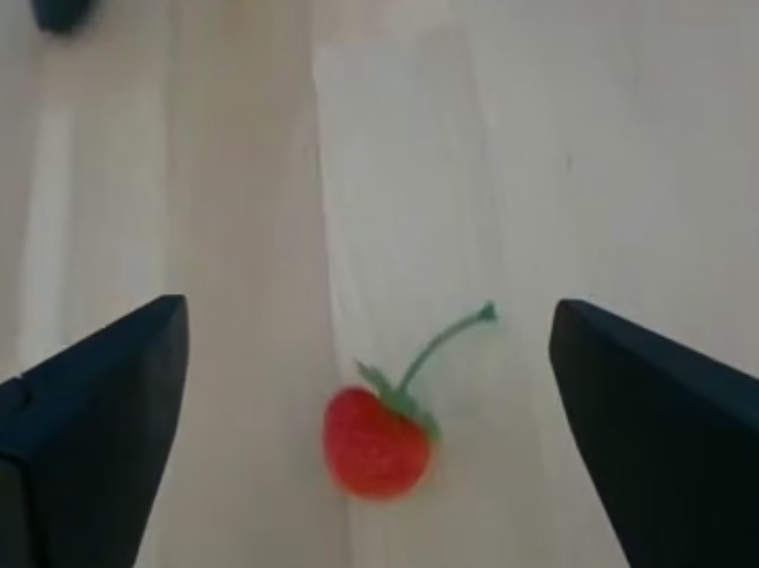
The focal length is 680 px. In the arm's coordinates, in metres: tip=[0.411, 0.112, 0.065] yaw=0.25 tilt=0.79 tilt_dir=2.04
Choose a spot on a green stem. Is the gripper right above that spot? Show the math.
Green stem: at (415, 367)
Spot straight below the gripper: (416, 397)
Gap right in the picture ≈ 0.000 m
Gap up in the picture ≈ 0.007 m
Picture right, in the arm's axes = (cos(yaw), sin(yaw)) = (cos(0.25), sin(0.25)) = (0.969, 0.247)
Picture up, in the arm's axes = (-sin(yaw), cos(yaw)) = (-0.247, 0.969)
Move = gap right × picture right + gap up × picture up = 0.000 × (0.969, 0.247) + 0.007 × (-0.247, 0.969) = (-0.002, 0.007) m
Target = tip + move = (0.411, 0.112) + (-0.002, 0.007) = (0.409, 0.119) m
Length of the move = √((-0.002)² + 0.007²) = 0.007 m
Lined up (within 0.02 m)? 0.007 < 0.02, so yes
